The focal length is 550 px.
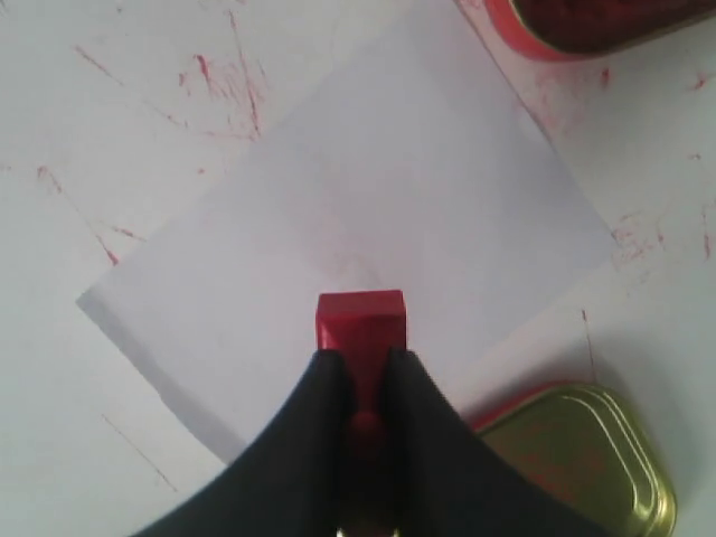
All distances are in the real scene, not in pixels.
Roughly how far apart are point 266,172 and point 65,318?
0.082 metres

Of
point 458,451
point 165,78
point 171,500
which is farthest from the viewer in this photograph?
point 171,500

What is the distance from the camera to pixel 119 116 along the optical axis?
17.4cm

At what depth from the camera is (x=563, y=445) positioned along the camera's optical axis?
0.204 meters

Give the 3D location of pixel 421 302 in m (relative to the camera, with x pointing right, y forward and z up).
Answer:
(0.023, 0.193, -0.021)

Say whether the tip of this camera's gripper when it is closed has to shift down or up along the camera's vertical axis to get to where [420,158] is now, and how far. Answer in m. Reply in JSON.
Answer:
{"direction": "up", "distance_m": 0.060}

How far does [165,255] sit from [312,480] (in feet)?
0.423

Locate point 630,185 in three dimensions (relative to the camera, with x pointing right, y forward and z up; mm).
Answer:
(95, 192, 20)

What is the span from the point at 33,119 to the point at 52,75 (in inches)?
0.58

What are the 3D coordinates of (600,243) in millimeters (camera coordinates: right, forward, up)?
(85, 195, 0)

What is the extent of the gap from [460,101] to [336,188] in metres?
0.050

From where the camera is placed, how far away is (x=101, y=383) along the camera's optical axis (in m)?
0.189

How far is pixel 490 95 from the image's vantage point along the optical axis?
0.182 m

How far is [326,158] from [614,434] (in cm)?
14.5

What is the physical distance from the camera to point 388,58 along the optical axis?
6.99 inches

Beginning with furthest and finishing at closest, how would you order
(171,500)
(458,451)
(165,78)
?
1. (171,500)
2. (165,78)
3. (458,451)

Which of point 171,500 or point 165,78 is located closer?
point 165,78

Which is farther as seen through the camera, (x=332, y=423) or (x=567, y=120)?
(x=567, y=120)

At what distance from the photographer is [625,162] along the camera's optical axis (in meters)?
0.191

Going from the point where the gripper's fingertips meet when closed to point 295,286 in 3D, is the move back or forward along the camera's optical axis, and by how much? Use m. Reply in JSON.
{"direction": "forward", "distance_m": 0.069}

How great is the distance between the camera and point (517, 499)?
0.066 m

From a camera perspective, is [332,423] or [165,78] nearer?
[332,423]

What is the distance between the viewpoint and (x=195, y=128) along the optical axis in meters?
0.176

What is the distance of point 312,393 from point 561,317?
13.1 centimetres

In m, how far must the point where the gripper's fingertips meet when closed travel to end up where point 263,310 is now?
0.078

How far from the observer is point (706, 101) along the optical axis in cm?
18.9

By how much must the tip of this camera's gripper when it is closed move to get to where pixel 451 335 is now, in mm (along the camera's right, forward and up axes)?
(32, 76, -1)
